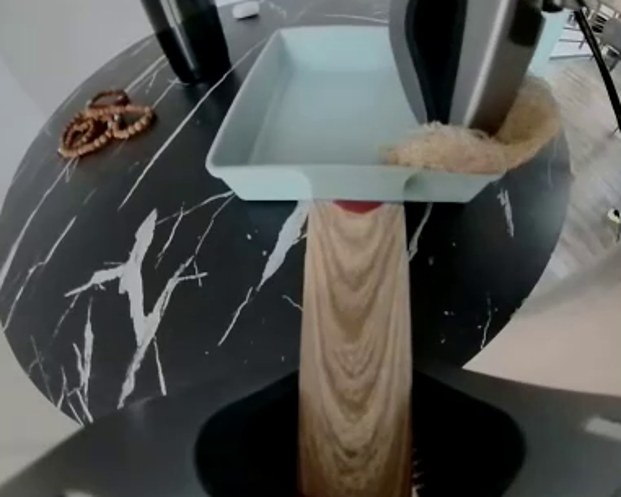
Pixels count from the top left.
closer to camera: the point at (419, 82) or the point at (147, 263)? point at (419, 82)
